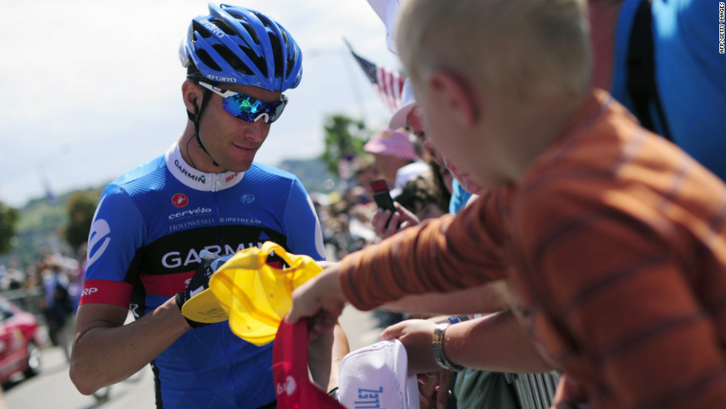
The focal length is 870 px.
The camera's distance to the sunglasses comes out to 6ft.
Of the yellow cap at (251,292) and the striped sleeve at (431,257), the one sitting further away is the yellow cap.
The depth of the white cap at (404,107) is 9ft.
